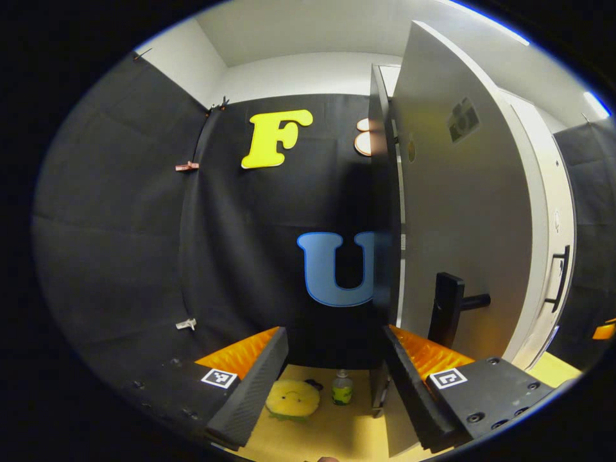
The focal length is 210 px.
Give an estimate of the distance between the point at (362,341) and the point at (314,192). Report lengths in centimetres. Answer in JSON.
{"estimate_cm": 64.1}
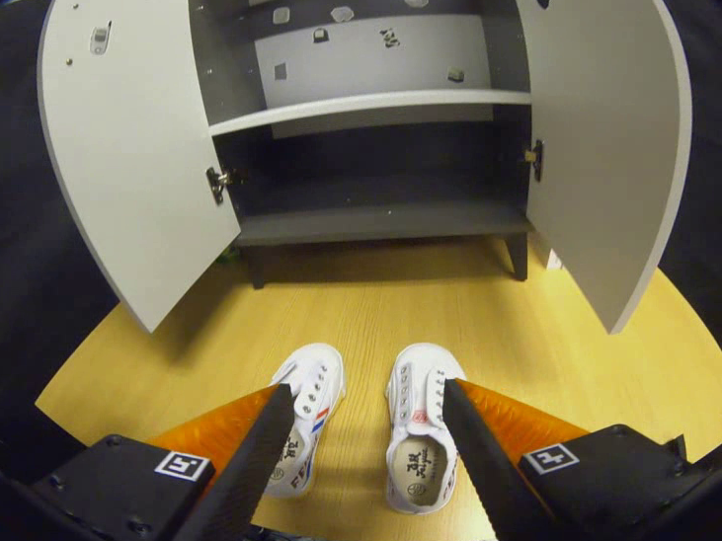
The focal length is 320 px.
Give an estimate of the distance between the point at (375,70) and the point at (411,268). Report lengths in centimetres. Answer in JSON.
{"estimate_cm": 46.9}
